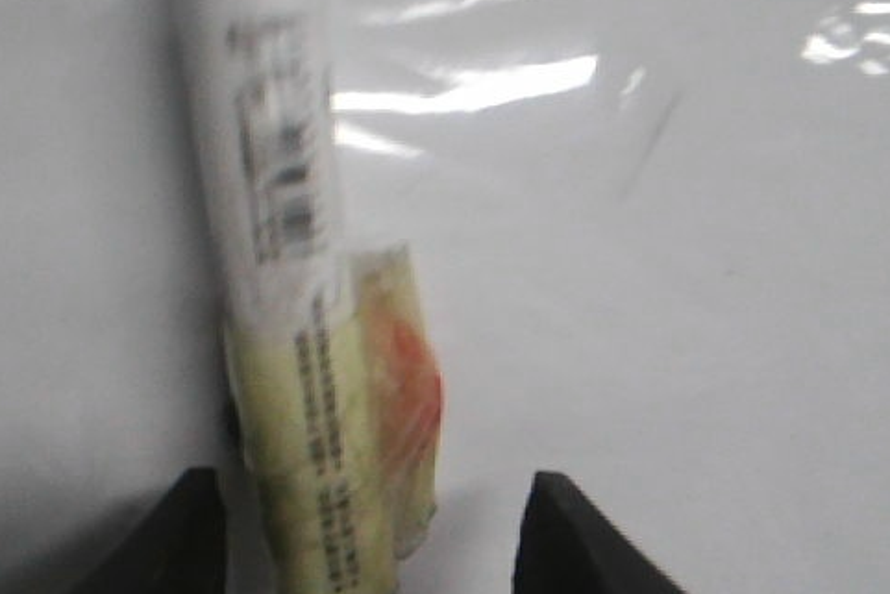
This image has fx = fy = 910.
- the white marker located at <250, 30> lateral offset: 1.2 centimetres left
